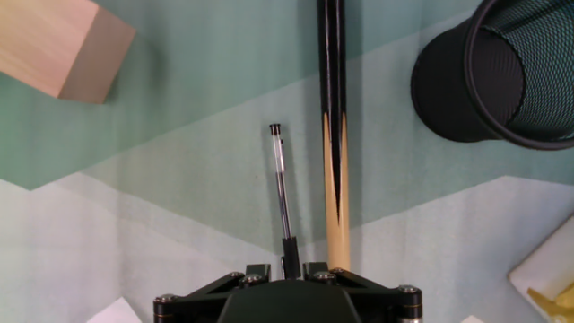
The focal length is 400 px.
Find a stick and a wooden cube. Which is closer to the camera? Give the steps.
Stick: pixel (332, 142), depth ≈ 28.3 cm
Wooden cube: pixel (65, 39), depth ≈ 23.0 cm
Depths: 23.0 < 28.3
Closer to the camera: wooden cube
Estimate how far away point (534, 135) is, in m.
0.239
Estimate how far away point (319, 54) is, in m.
0.282
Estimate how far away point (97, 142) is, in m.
0.295
